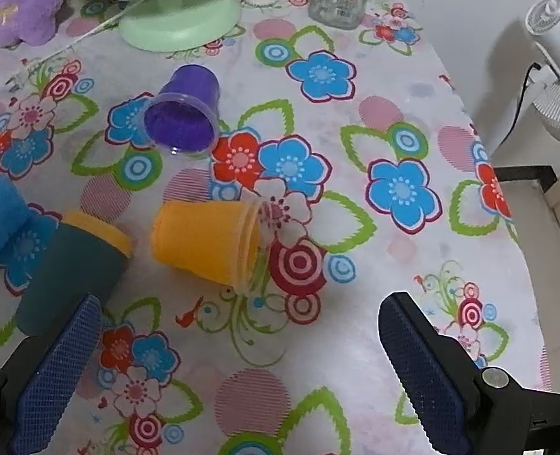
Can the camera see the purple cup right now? Yes.
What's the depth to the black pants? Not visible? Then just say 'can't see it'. can't see it
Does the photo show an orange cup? Yes.
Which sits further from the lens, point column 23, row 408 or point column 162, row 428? Point column 162, row 428.
